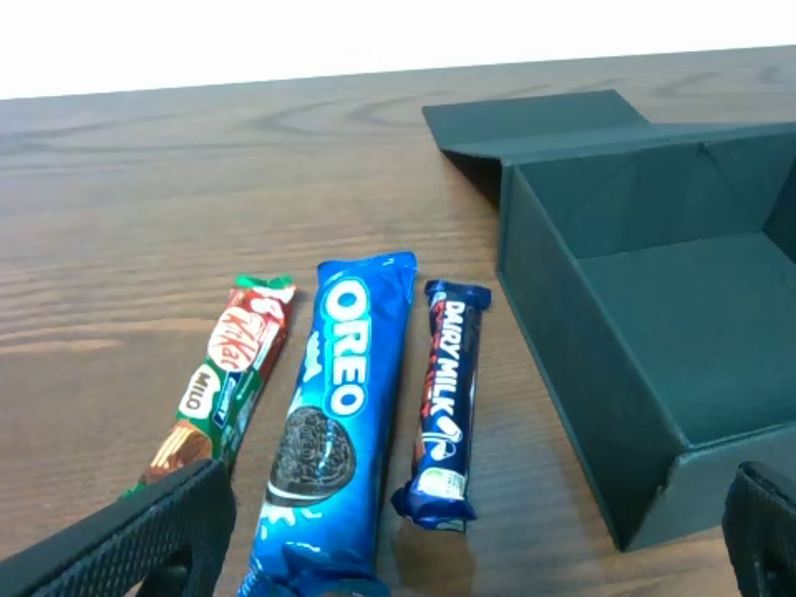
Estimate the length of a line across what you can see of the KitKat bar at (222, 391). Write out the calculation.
Physical size ≈ 3.2 cm
Endpoints: (192, 376), (253, 407)
Size in the image = √((253 − 192)² + (407 − 376)²) = 68 px
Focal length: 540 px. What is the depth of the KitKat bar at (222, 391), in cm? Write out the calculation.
Depth = focal length × physical size / size in the image = 540 × 3.2 / 68 = 25.4 cm
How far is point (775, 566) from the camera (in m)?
0.081
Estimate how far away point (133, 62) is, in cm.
51.4
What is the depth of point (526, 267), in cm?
28.7
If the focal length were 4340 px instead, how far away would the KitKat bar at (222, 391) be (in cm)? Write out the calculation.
Depth = focal length × physical size / size in the image = 4340 × 3.2 / 68 = 204.2 cm
